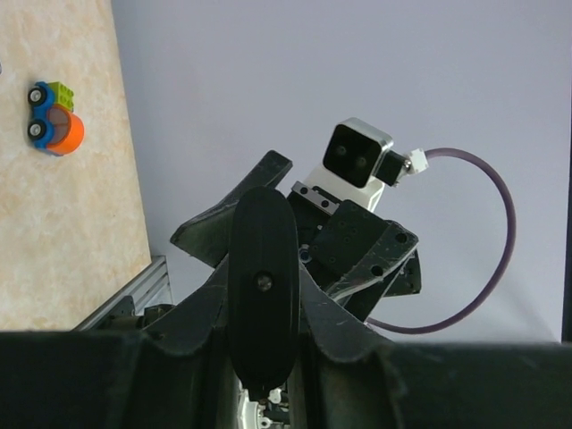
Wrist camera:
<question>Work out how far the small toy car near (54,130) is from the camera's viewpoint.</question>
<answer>I'd estimate 50.5 cm.</answer>
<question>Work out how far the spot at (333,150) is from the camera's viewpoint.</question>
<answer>I'd estimate 30.4 cm.</answer>
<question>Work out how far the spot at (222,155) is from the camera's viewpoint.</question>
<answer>I'd estimate 89.2 cm.</answer>
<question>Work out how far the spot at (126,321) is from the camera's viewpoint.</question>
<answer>I'd estimate 64.9 cm.</answer>
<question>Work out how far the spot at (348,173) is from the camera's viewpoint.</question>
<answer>I'd estimate 30.5 cm.</answer>
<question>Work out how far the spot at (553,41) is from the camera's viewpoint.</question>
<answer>I'd estimate 82.1 cm.</answer>
